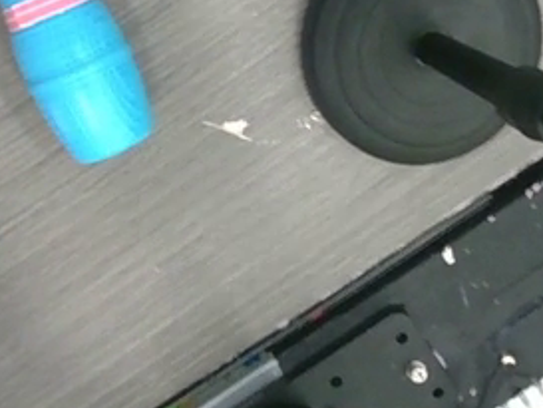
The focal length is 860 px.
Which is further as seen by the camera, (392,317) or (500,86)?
(392,317)

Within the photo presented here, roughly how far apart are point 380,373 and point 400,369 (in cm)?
1.1

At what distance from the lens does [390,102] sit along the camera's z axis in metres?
0.387

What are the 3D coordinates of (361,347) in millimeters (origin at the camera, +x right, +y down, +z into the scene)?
(47, 73, 444)

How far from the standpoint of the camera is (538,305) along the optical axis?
45.5cm

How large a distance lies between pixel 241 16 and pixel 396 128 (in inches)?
3.41

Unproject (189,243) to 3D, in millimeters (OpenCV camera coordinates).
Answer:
(-38, 19, 416)

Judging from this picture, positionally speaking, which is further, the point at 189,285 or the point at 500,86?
the point at 189,285

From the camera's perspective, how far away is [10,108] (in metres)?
0.382

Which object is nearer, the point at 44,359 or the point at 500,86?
the point at 500,86

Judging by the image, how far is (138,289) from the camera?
41.9 centimetres

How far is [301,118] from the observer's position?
0.404 meters

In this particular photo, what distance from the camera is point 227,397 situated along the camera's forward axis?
1.458ft

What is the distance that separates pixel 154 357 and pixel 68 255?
0.221ft

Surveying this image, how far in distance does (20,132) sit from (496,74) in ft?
0.686

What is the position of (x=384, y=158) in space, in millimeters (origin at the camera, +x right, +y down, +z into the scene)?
(54, -22, 405)

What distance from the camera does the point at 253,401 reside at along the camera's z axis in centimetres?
44.4

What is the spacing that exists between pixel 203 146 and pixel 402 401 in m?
0.174

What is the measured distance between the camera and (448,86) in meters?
0.390

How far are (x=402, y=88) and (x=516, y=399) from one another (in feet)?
0.639

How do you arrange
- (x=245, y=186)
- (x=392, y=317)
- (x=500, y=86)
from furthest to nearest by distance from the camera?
1. (x=392, y=317)
2. (x=245, y=186)
3. (x=500, y=86)

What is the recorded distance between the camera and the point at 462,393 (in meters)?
0.465

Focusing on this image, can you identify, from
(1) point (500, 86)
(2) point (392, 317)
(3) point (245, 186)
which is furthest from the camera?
(2) point (392, 317)
